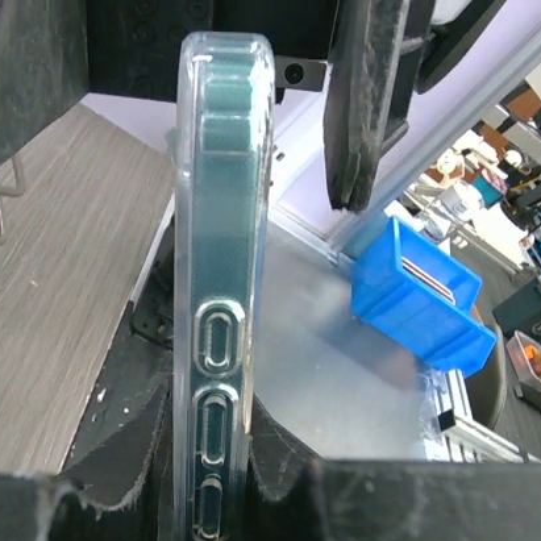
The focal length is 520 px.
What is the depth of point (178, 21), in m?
0.157
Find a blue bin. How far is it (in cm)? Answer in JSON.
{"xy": [399, 303], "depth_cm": 78.4}
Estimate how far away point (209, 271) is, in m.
0.063
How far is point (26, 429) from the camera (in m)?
0.438
